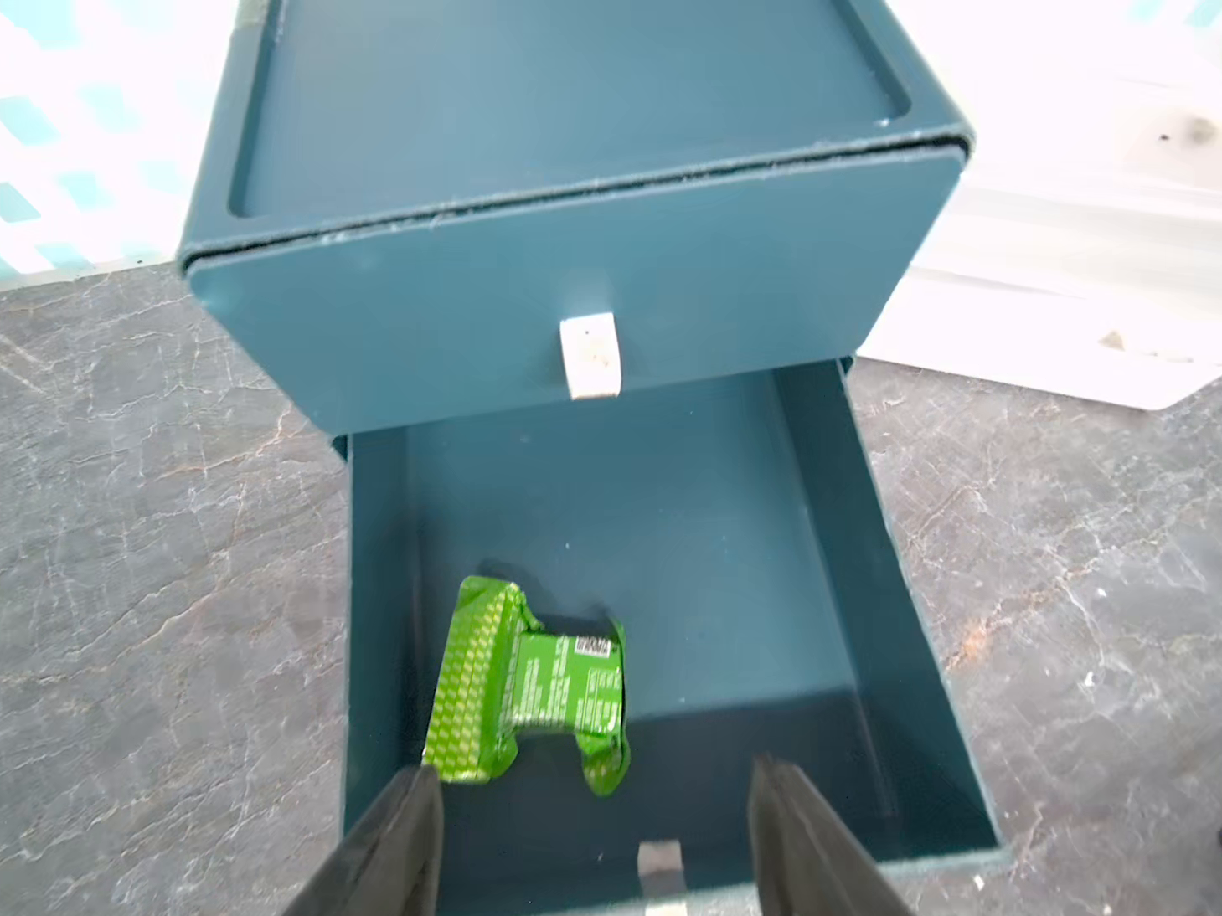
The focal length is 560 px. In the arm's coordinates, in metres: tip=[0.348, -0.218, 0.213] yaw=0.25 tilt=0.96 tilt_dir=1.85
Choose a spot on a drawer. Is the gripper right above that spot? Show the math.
Drawer: at (680, 511)
Where the gripper would land: (603, 804)
Offset right in the image ≈ 0.039 m
Offset up in the image ≈ 0.113 m
Image right, in the arm's axes = (cos(yaw), sin(yaw)) = (cos(0.25), sin(0.25)) = (0.969, 0.247)
Image up, in the arm's axes = (-sin(yaw), cos(yaw)) = (-0.247, 0.969)
Move = offset right * image right + offset up * image up = 0.039 * (0.969, 0.247) + 0.113 * (-0.247, 0.969) = (0.010, 0.119) m
New position = tip + move = (0.348, -0.218) + (0.010, 0.119) = (0.358, -0.099) m
Distance to move = sqrt(0.010^2 + 0.119^2) = 0.119 m
Lined up (within 0.02 m)? 0.119 >= 0.02, so no
